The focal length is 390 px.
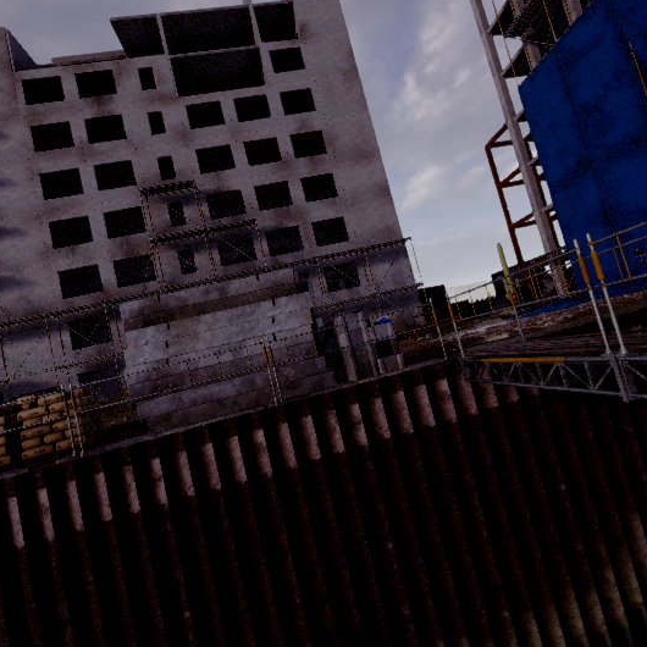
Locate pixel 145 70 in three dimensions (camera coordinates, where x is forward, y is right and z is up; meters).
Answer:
(33.99, -15.35, 22.04)

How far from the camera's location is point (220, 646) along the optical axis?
744cm

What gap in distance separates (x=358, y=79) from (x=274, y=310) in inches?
1343

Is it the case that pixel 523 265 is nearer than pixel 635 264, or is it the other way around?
pixel 635 264

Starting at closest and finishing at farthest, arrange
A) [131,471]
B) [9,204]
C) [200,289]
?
[131,471] < [200,289] < [9,204]

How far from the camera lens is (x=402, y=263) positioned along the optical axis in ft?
110

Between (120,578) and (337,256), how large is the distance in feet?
91.2

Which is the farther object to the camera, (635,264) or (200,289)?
(635,264)

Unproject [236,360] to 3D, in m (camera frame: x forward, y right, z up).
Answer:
(8.66, -1.90, -0.80)

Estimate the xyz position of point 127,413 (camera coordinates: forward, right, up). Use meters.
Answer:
(21.70, -10.60, -4.84)

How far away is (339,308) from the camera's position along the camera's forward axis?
32.6 meters

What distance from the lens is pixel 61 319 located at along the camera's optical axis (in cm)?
3028

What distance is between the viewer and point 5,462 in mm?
8267

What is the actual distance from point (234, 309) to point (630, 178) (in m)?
24.0

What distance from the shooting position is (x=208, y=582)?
751 centimetres

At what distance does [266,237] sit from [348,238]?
7.51 m

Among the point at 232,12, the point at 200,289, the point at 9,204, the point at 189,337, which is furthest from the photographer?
the point at 232,12

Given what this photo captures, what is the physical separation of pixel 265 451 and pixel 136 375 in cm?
320

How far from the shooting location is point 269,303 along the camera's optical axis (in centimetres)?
886

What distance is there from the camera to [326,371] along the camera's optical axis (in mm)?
8815

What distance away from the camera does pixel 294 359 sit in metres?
8.49

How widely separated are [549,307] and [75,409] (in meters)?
24.0

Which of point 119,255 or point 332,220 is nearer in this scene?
point 119,255
